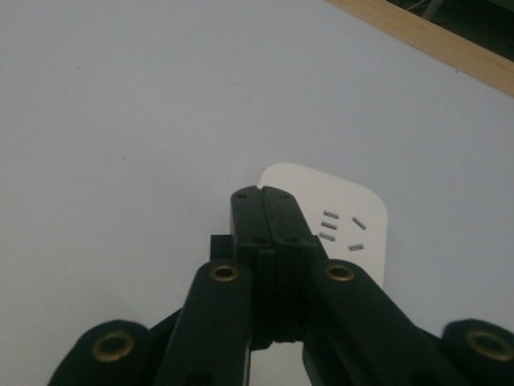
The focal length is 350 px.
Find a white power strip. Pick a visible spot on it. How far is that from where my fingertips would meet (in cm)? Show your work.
Where the fingertips would meet: at (248, 219), depth ≈ 11.2 cm
White power strip: at (342, 208), depth ≈ 17.2 cm
Forward = object depth − fingertip depth = 17.2 − 11.2 = 6.0 cm
Right of the fingertips ≈ 5.2 cm
Down from the fingertips ≈ -0.1 cm
Distance = √(forward² + right² + down²) = √(6.0² + 5.2² + (-0.1)²) = 7.9 cm
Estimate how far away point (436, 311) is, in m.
0.18
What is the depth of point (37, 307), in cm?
15.9
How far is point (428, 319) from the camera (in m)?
0.18
